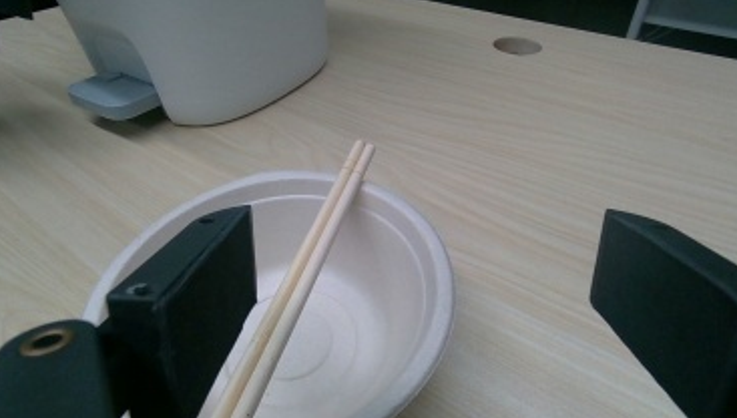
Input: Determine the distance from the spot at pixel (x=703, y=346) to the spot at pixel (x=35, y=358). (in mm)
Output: 97
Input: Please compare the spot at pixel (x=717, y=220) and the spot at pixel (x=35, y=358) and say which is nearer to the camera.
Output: spot at pixel (x=35, y=358)
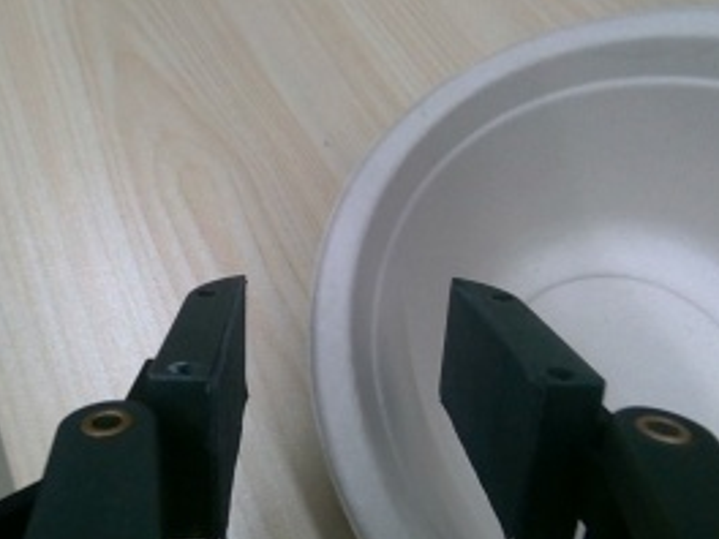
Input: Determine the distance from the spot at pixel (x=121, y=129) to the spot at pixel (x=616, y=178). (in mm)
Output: 134
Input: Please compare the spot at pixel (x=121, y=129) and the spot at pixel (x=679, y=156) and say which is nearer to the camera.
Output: spot at pixel (x=679, y=156)
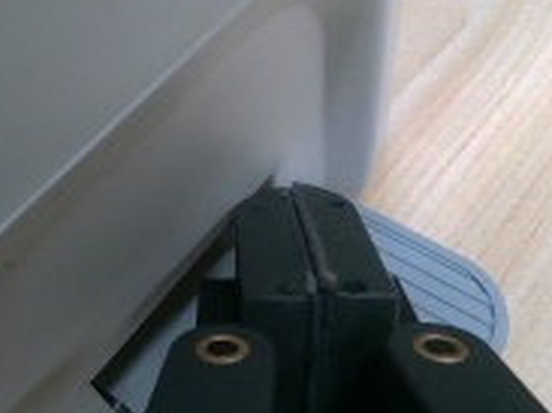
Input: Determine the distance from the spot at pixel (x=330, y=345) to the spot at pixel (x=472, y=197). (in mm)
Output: 72
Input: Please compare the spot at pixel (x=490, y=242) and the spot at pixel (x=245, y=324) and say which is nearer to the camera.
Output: spot at pixel (x=245, y=324)
